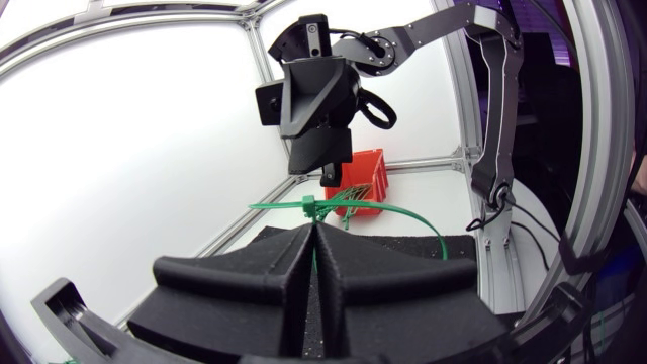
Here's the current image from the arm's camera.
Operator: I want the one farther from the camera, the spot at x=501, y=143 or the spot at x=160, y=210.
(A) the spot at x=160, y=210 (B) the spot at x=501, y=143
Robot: (A)
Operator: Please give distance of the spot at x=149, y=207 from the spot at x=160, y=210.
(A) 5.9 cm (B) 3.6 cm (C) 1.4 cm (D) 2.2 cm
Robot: (B)
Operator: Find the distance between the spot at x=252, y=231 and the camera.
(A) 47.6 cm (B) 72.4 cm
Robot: (B)
